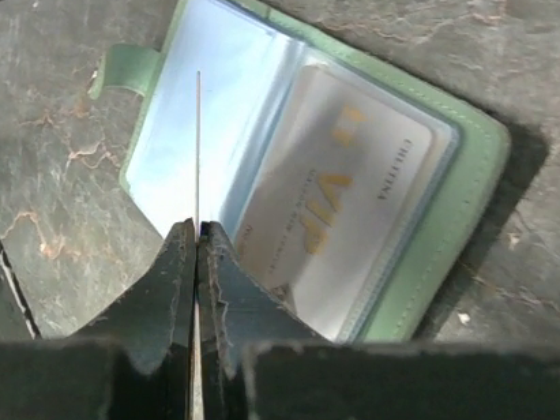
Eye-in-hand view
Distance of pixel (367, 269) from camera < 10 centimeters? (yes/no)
No.
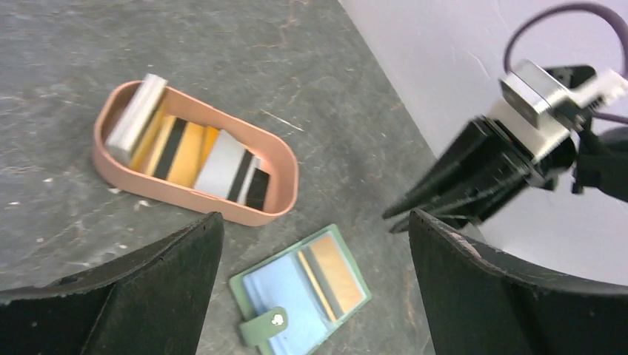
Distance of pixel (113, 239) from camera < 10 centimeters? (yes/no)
No.
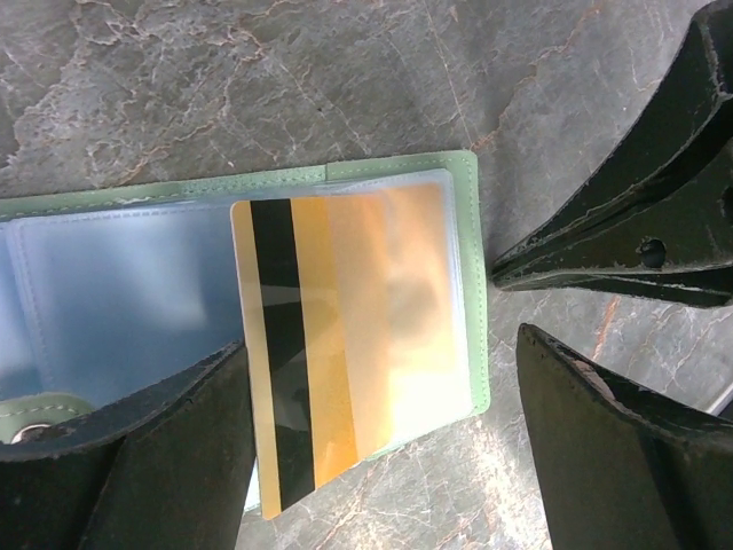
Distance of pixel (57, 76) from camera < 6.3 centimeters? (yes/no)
No.
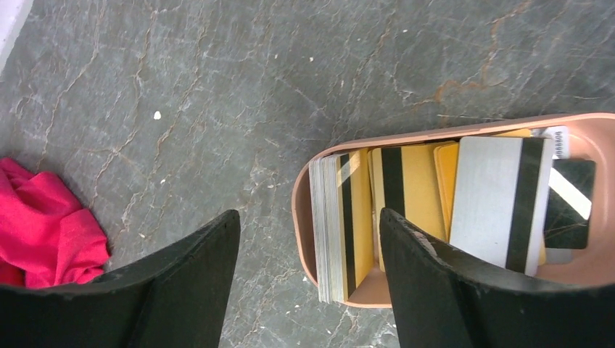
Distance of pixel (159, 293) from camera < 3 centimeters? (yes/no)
No.
